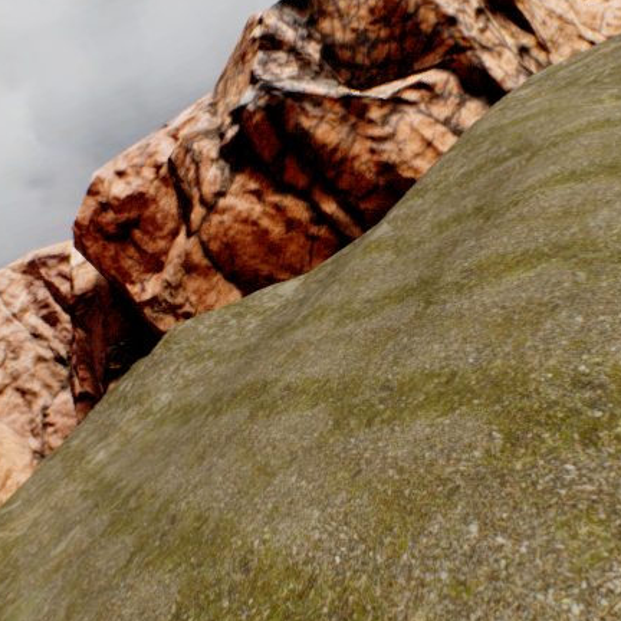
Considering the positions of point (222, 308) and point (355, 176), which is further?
point (222, 308)

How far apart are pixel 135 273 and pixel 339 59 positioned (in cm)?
1700

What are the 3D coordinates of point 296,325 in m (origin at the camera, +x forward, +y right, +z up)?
(13.42, -0.37, -0.42)

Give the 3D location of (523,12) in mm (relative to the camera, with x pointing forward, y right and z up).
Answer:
(22431, 10737, 14972)

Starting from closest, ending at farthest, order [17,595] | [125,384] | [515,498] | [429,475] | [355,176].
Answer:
[515,498] < [429,475] < [17,595] < [355,176] < [125,384]

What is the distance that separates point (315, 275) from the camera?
21.4 m

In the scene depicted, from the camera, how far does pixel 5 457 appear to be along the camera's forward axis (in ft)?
82.8

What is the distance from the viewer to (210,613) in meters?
5.04

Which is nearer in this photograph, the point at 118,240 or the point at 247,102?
the point at 247,102

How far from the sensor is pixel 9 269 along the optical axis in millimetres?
57306

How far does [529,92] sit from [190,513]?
1974 centimetres

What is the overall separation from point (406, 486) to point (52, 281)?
2126 inches

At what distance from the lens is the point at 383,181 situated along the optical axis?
21.2 meters

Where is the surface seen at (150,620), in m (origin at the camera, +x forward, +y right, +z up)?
(5.70, -1.93, -3.74)

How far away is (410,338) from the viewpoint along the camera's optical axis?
7990 mm

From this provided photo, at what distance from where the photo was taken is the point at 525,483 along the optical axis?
3957mm

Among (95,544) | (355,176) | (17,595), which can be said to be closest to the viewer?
(95,544)

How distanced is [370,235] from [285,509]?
12.3 meters

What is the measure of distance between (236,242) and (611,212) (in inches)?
740

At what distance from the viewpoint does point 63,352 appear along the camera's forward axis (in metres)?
51.3

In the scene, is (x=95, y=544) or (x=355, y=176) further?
(x=355, y=176)

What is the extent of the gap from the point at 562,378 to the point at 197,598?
4.81m

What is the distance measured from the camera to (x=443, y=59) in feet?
68.7
